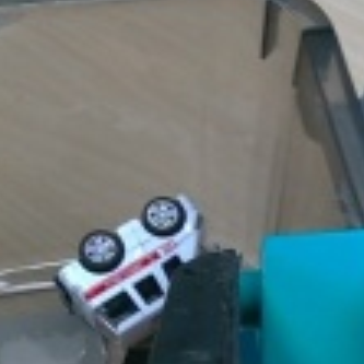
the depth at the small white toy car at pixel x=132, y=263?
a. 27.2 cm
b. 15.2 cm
a

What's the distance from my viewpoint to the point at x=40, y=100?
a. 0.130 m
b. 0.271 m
b

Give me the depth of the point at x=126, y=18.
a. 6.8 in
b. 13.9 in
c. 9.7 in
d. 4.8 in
c

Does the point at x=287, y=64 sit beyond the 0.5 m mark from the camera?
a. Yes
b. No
b

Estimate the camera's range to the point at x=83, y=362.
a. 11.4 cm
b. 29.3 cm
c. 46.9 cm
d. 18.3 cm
b

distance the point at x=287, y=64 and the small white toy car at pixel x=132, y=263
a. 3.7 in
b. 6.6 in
a

